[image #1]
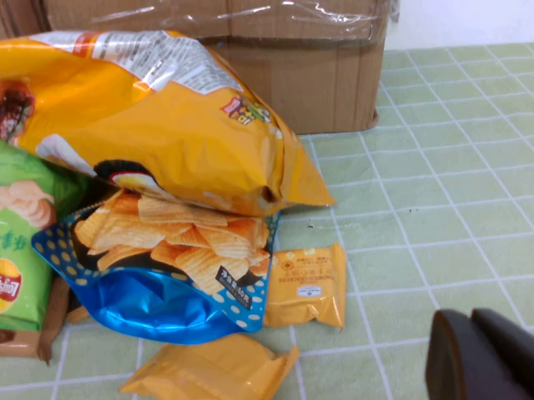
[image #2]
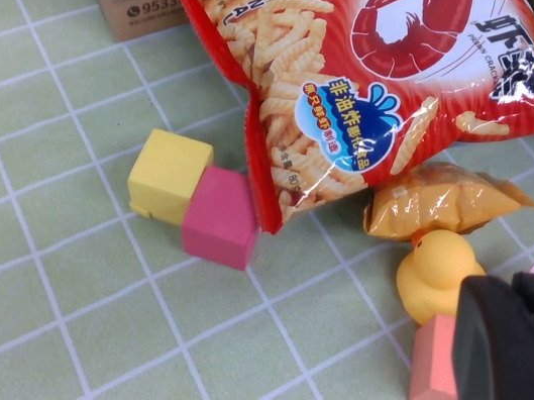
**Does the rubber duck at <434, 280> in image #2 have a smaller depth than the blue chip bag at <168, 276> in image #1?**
no

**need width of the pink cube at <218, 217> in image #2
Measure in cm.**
4 cm

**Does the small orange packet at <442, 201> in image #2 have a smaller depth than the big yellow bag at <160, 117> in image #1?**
no

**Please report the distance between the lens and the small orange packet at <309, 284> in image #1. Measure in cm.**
31 cm

